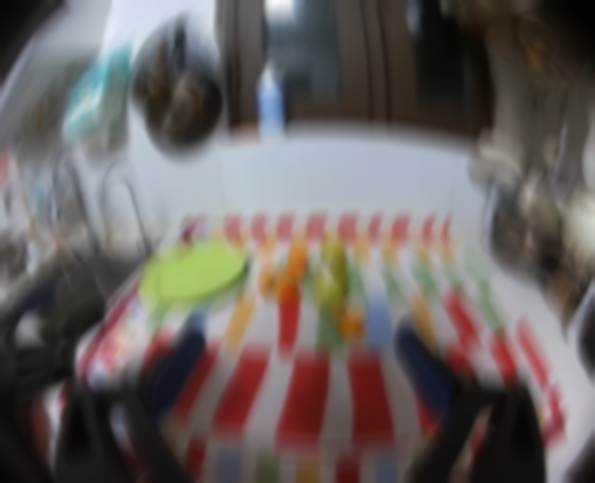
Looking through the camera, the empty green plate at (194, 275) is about 42 centimetres away.
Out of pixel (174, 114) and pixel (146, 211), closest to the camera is pixel (174, 114).
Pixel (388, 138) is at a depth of 44 centimetres.
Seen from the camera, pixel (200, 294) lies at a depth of 36 centimetres.
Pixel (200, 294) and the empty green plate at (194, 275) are 8 centimetres apart.
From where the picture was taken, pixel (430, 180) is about 48 centimetres away.
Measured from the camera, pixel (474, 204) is 49 centimetres away.
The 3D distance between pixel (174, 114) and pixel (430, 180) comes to 64 centimetres.
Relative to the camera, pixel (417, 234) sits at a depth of 53 centimetres.
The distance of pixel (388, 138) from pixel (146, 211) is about 70 centimetres.
